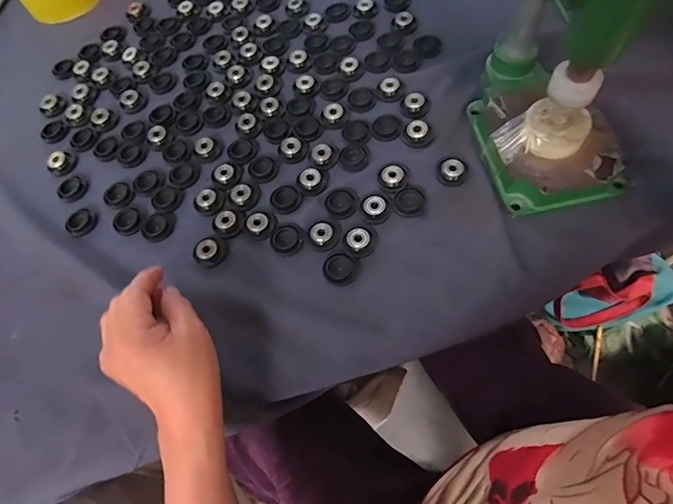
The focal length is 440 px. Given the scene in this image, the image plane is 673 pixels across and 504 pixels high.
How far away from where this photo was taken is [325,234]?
0.432 metres

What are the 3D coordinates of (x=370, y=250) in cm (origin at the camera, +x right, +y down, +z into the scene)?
(3.3, -0.1, 42.7)

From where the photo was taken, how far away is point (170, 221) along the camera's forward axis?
0.469m

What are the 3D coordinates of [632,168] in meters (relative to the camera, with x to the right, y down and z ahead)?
(0.286, -0.081, 0.421)

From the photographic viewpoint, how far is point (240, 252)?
0.437 meters

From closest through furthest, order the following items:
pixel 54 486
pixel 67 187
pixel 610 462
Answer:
pixel 610 462 < pixel 54 486 < pixel 67 187

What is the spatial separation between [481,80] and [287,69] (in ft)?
0.770

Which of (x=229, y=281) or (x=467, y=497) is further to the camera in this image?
(x=229, y=281)

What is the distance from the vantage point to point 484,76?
1.570 ft

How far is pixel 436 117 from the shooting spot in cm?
48.6

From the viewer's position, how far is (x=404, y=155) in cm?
46.8

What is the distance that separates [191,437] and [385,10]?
0.542 meters

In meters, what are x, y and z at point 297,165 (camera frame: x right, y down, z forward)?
(-0.042, -0.095, 0.475)

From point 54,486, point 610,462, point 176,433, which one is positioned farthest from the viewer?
point 54,486

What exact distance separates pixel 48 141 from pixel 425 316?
0.494m

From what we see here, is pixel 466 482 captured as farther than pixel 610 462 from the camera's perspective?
Yes

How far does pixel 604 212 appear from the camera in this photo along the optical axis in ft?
1.356

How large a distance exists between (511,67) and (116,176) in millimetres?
453

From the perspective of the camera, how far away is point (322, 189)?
46.5 centimetres

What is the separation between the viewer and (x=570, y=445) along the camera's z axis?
0.974 feet

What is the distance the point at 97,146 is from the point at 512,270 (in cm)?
48.4

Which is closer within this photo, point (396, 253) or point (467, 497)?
point (467, 497)

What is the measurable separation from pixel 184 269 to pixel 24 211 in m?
0.210
